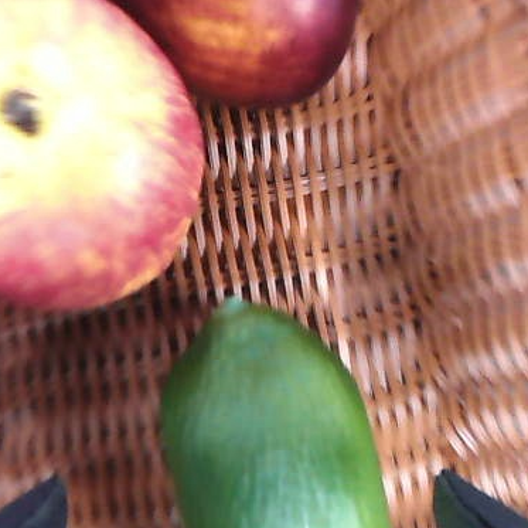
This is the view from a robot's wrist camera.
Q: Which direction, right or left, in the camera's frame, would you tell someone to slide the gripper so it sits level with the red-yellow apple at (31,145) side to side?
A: left
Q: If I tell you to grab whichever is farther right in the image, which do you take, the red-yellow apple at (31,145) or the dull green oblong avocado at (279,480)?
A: the dull green oblong avocado
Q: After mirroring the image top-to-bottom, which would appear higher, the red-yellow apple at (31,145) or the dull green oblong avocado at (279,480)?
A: the dull green oblong avocado
